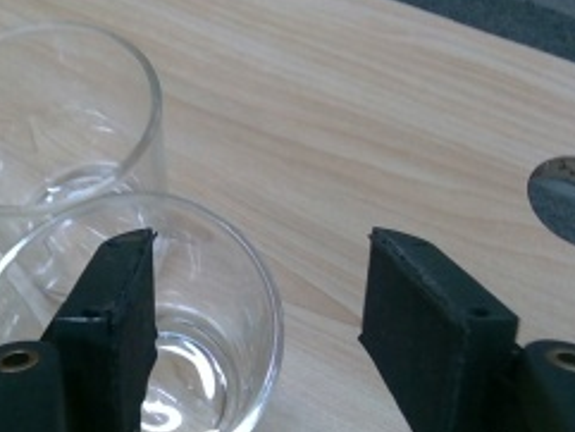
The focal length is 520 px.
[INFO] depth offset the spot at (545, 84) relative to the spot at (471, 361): 212 millimeters
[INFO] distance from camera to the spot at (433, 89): 277 millimeters
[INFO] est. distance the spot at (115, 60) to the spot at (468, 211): 163 millimeters
